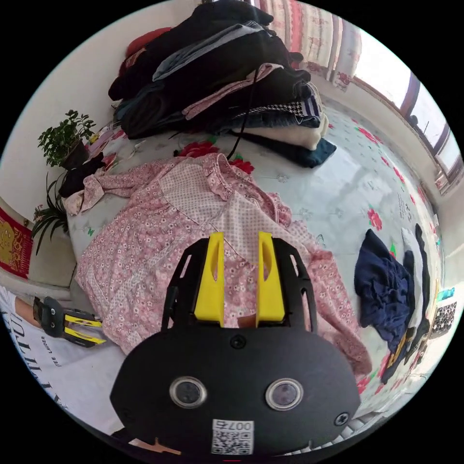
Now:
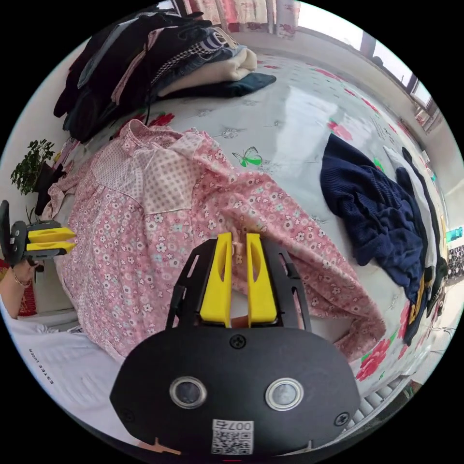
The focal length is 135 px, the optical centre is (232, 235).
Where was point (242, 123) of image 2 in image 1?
[314, 205]
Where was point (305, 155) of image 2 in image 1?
[350, 247]
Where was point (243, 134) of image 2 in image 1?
[315, 219]
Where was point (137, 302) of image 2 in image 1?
hidden
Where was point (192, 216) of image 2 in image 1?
hidden
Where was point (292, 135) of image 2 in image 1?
[345, 227]
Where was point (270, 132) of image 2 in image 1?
[332, 221]
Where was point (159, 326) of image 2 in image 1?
hidden
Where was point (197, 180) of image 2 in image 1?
hidden
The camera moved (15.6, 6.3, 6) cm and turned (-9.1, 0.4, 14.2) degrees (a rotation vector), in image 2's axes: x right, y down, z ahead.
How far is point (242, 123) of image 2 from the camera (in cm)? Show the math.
Match in image 1: (314, 205)
Lens distortion: too large to triangulate
Depth by eye ~ 22.7 cm
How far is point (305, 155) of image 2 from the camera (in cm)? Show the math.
Match in image 1: (350, 247)
Lens distortion: too large to triangulate
Depth by eye ~ 20.3 cm
